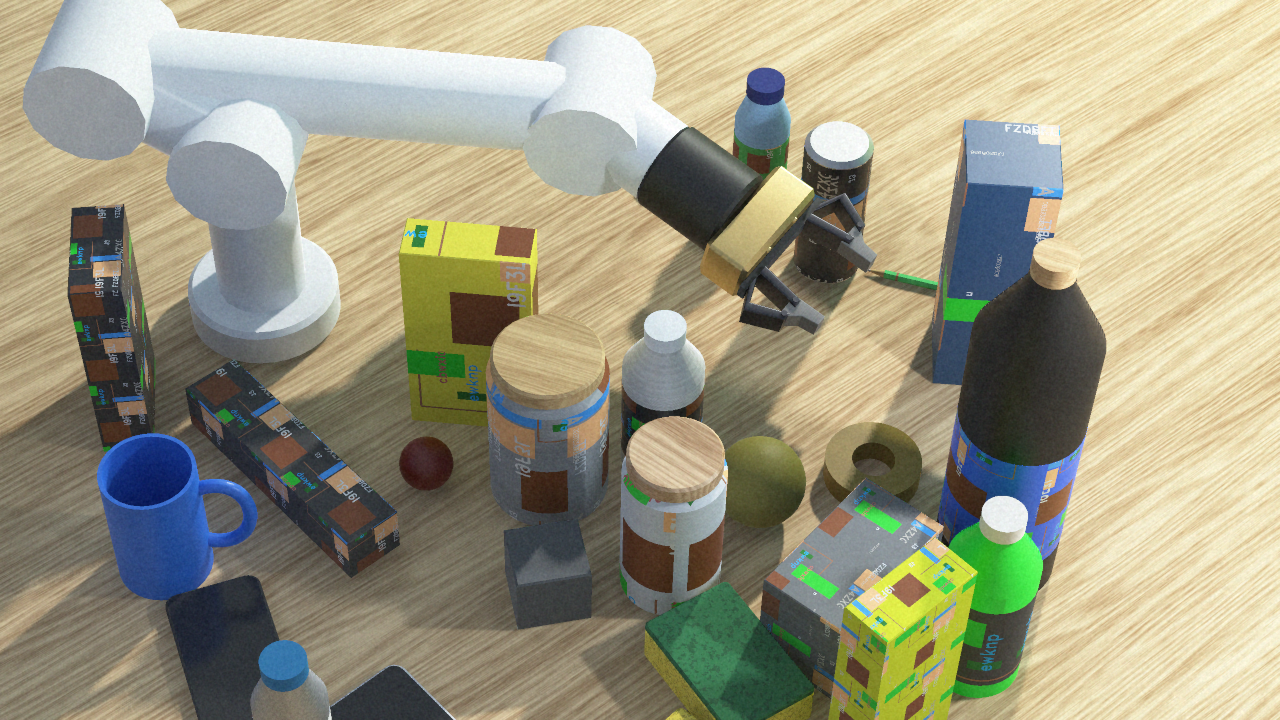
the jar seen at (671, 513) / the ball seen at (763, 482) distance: 0.4 ft
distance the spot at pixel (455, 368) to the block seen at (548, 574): 0.6 ft
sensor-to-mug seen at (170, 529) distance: 5.4 ft
